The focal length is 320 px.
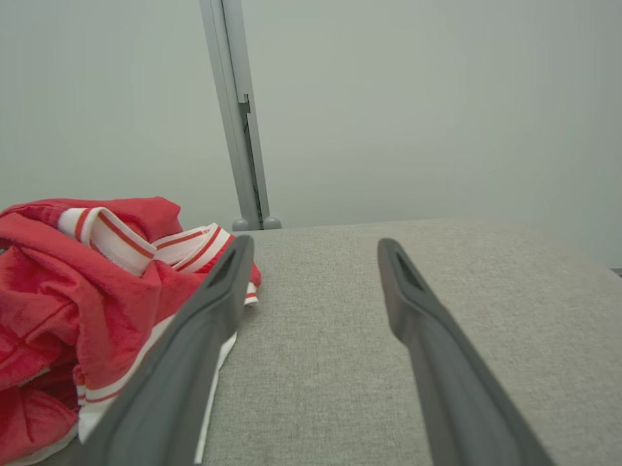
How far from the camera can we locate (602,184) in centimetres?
62.7

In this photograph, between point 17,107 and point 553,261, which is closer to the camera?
point 553,261

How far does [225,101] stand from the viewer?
0.584 metres

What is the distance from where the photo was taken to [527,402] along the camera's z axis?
184mm

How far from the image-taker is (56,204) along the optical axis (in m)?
0.177

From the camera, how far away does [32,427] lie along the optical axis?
15.6 cm

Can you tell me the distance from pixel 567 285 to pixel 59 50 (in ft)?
2.661

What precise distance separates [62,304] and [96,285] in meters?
0.018

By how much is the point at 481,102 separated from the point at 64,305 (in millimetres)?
660

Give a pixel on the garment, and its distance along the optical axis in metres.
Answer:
[36,291], 0.149 metres

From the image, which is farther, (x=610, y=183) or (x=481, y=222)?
(x=610, y=183)

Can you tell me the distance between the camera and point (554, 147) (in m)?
0.596

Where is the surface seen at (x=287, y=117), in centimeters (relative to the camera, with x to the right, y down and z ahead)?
(-4.5, -21.8, 59.2)

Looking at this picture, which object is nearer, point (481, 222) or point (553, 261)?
point (553, 261)

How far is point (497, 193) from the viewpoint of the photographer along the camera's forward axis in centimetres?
65.3

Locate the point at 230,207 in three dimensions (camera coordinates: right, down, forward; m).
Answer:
(-0.174, -0.056, 0.684)

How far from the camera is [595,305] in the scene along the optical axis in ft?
0.822

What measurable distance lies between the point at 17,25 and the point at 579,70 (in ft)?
3.226
